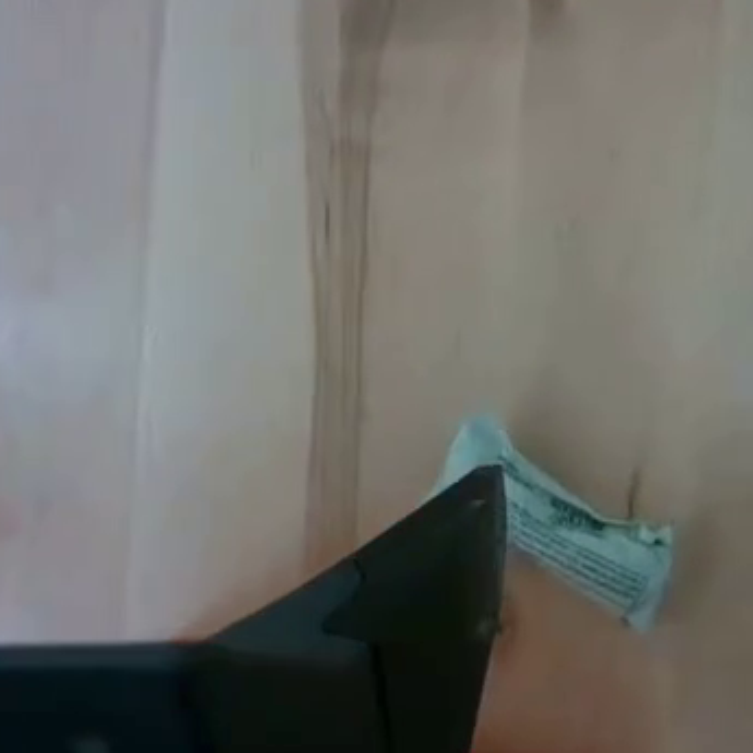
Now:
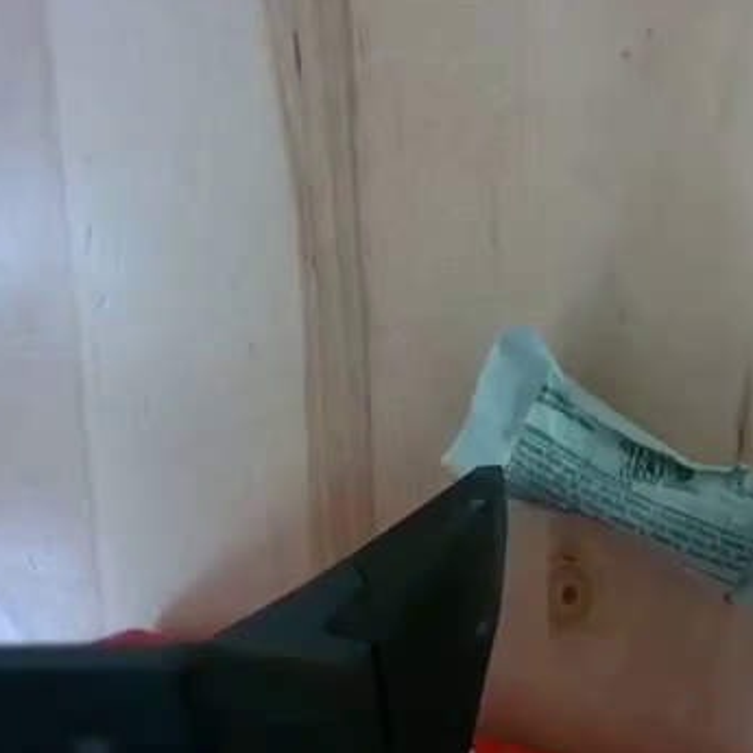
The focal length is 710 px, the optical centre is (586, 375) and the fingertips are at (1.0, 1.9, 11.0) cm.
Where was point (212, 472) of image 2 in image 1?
[230, 521]
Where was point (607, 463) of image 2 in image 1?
[540, 513]
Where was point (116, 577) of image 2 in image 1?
[141, 606]
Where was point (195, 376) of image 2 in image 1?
[225, 447]
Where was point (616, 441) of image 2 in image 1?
[548, 499]
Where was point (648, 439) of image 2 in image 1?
[571, 498]
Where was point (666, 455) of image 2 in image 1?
[584, 510]
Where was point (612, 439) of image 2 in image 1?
[544, 497]
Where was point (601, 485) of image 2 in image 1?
[534, 529]
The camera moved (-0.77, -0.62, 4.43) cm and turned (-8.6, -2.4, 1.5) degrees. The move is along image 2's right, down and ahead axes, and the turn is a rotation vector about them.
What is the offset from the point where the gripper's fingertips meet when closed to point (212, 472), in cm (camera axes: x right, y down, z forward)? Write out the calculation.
In image 1: (230, 521)
Lens distortion: small
With the camera's turn undone = (230, 521) rotated by (8.6, 2.4, -1.5) degrees = (275, 419)
Parallax in x = 275 - 212 = 63 px
Pixels from centre = 275 - 586 = -311 px
Depth = (focal length * move right - pixels from centre * move ahead) / parallax = (710 * (-0.77) - (-311) * 4.43) / 63 = (-546.7 - (-1377.73)) / 63 = 831.03 / 63 = 13.2 cm
Right of the camera = (x - centre x) * depth / focal length = (212 - 586) * 13.2 / 710 = -7.0 cm
Down from the camera = (y - centre y) * depth / focal length = (472 - 375) * 13.2 / 710 = 1.8 cm
Offset = (right, down, depth) - fingertips = (-7.0, 1.8, 13.2) - (1.0, 1.9, 11.0) = (-8.0, -0.1, 2.2) cm
Is that point where the fingertips would close? no
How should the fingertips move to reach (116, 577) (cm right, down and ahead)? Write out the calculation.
In image 1: (141, 606)
Lens distortion: small
With the camera's turn undone = (141, 606) rotated by (8.6, 2.4, -1.5) degrees = (201, 499)
Parallax in x = 201 - 116 = 85 px
Pixels from centre = 201 - 586 = -385 px
Depth = (focal length * move right - pixels from centre * move ahead) / parallax = (710 * (-0.77) - (-385) * 4.43) / 85 = (-546.7 - (-1705.55)) / 85 = 1158.85 / 85 = 13.6 cm
Right of the camera = (x - centre x) * depth / focal length = (116 - 586) * 13.6 / 710 = -9.0 cm
Down from the camera = (y - centre y) * depth / focal length = (577 - 375) * 13.6 / 710 = 3.9 cm
Offset = (right, down, depth) - fingertips = (-9.0, 3.9, 13.6) - (1.0, 1.9, 11.0) = (-10.0, 2.0, 2.6) cm
Is that point where the fingertips would close? no
